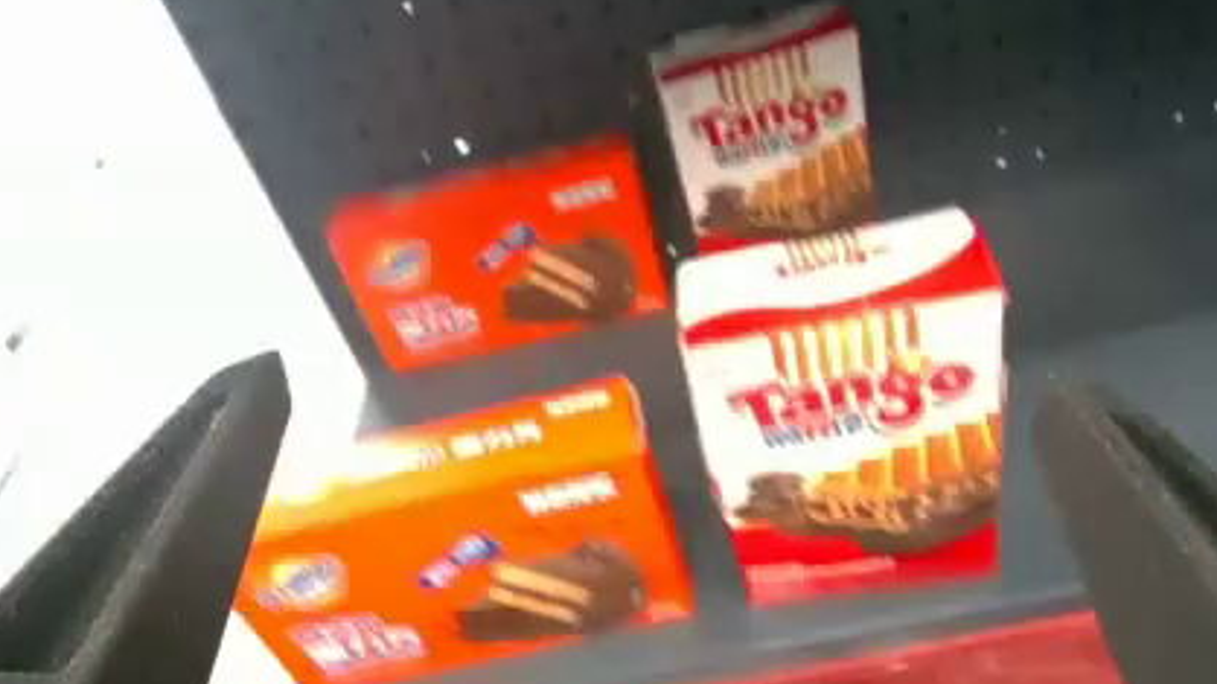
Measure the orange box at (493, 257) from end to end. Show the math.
True span: about 16.2 cm
Opposite edges: (352, 292), (647, 220)
Span in pixels = sqrt((647 - 352)^2 + (292 - 220)^2) = 304 px
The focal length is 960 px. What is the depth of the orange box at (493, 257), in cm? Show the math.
Depth = focal length * true span / span in pixels = 960 * 16.2 / 304 = 51.2 cm
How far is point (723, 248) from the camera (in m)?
0.50
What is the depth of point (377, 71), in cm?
47.5
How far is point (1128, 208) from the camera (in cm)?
50.8
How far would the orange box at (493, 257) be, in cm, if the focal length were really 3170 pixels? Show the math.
Depth = focal length * true span / span in pixels = 3170 * 16.2 / 304 = 168.9 cm
